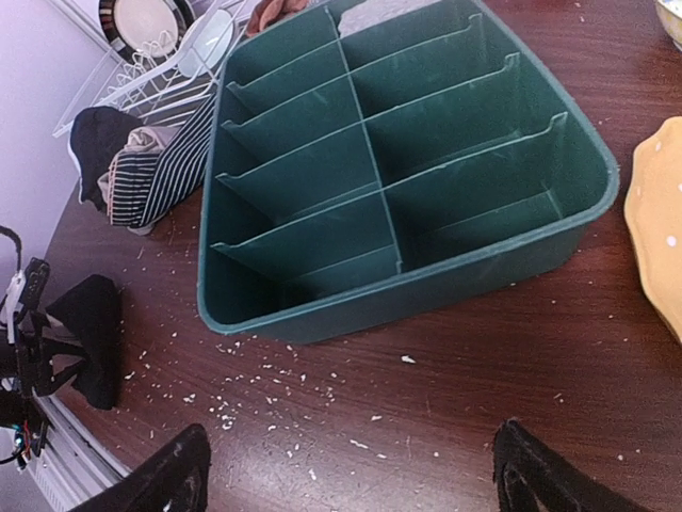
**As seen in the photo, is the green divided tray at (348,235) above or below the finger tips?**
Above

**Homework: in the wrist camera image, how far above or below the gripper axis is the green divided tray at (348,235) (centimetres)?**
Up: 0.4 cm

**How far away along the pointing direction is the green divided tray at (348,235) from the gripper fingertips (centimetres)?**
15.9 cm

